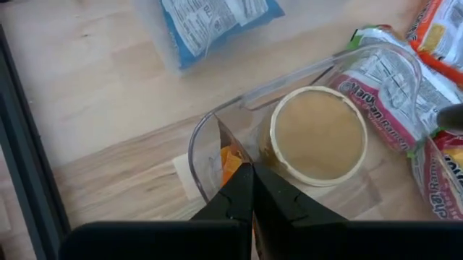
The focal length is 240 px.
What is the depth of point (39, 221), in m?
0.19
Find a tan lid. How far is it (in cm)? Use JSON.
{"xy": [317, 123], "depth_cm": 12.3}
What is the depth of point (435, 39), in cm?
26.5
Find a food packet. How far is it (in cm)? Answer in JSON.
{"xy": [377, 81], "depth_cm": 22.9}
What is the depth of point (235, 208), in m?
0.06
